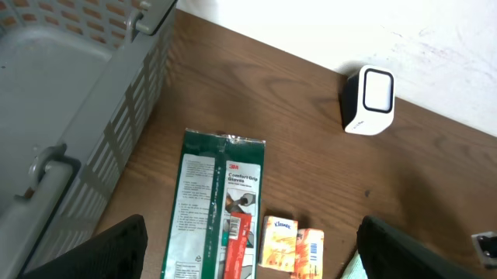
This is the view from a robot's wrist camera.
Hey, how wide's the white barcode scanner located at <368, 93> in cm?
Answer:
10.1
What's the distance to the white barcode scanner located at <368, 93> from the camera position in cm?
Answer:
48.9
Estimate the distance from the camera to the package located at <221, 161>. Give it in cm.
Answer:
42.2
